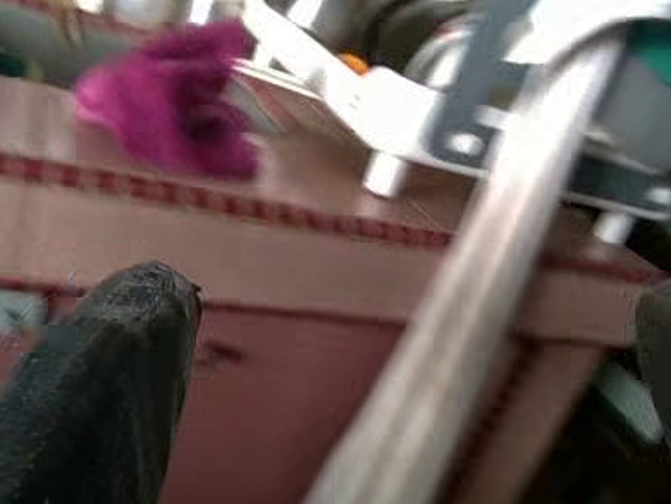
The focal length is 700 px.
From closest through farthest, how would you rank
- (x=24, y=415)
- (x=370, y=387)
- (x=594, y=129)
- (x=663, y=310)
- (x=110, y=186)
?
(x=24, y=415)
(x=663, y=310)
(x=110, y=186)
(x=594, y=129)
(x=370, y=387)

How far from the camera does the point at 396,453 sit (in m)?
0.58

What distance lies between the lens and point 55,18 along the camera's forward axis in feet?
2.59

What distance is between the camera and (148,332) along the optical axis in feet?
0.27

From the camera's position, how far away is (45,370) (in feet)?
0.23

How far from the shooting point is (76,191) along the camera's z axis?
1.346 ft

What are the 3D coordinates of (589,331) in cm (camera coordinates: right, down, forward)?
(24.4, 7.6, 65.9)

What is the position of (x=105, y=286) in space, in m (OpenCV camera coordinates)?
(-0.029, 0.004, 0.089)

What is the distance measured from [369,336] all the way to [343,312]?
3.90 inches

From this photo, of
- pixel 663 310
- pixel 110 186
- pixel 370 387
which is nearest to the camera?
pixel 663 310

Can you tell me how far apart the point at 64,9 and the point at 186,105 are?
43.9 cm

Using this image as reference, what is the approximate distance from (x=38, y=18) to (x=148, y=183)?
1.484 ft

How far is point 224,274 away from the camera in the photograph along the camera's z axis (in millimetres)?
473

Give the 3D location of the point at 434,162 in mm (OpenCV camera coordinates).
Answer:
(77, -70, 540)

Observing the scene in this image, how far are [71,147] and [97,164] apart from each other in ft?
0.08

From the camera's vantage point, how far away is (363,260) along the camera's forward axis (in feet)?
1.68

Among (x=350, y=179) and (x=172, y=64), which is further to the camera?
(x=350, y=179)

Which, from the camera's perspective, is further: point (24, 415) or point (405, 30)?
point (405, 30)

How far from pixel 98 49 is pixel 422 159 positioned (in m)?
0.47

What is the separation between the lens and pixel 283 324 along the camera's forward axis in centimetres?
58.4

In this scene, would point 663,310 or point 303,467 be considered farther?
point 303,467

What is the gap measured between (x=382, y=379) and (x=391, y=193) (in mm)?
190

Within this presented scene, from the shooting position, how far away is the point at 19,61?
754mm
